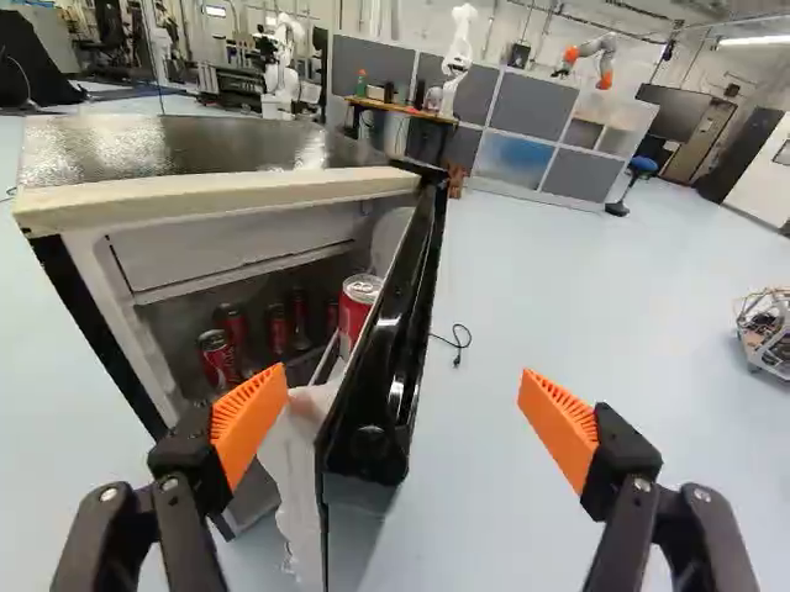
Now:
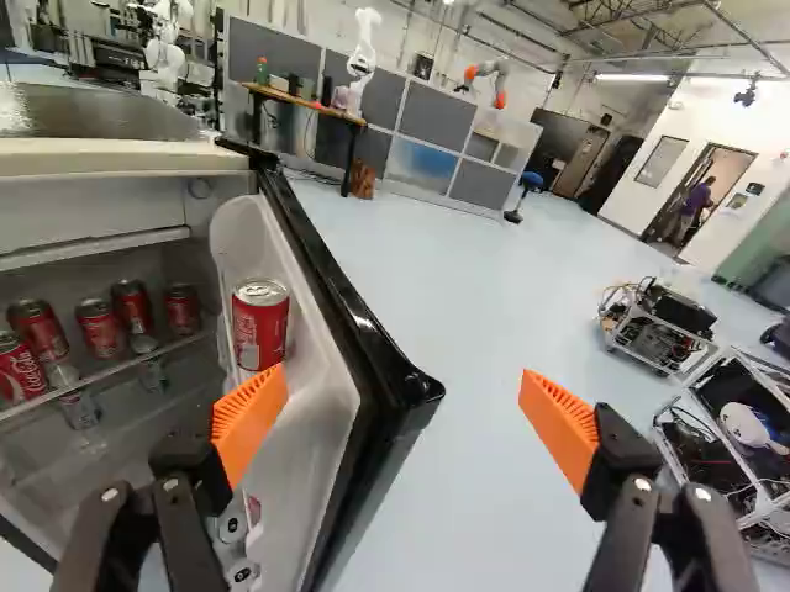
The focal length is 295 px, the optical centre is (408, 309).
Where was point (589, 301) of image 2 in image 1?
[721, 309]
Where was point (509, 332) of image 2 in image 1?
[623, 342]
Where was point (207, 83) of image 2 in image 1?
[315, 100]
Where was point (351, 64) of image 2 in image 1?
[447, 64]
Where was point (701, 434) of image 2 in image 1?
out of view
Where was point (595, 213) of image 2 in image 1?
[719, 202]
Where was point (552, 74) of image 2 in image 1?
[661, 45]
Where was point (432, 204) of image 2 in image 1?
[523, 199]
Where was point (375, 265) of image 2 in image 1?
[469, 266]
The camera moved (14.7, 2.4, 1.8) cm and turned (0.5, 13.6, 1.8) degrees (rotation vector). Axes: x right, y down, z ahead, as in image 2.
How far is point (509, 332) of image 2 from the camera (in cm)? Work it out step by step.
In image 1: (623, 342)
Lens distortion: small
Corrected for the turn = (623, 342) rotated by (-0.5, -13.6, -1.8) degrees = (531, 335)
Parallax in x = 531 - 509 = 22 px
Pixels from centre = 531 - 408 = 123 px
Depth = (focal length · move right - pixels from centre · move ahead) / parallax = (295 · 14.7 - 123 · 1.8) / 22 = (4336.5 - 221.4) / 22 = 4115.1 / 22 = 187.1 cm
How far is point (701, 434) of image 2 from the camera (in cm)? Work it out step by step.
In image 1: out of view, so can't triangulate
Depth by eye ≈ 132.0 cm
